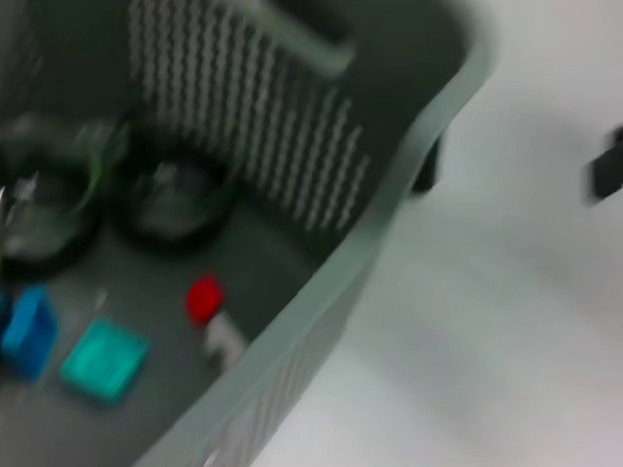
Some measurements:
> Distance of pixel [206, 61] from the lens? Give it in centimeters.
37.1 cm or so.
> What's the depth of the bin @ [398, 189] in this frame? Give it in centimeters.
22.1 cm or so.
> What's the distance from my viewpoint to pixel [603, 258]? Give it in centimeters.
Looks like 44.9 cm.
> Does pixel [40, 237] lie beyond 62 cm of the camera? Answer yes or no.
no
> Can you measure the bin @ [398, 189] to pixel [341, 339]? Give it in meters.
approx 0.178 m
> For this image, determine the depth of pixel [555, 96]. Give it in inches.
Depth: 21.5 in.
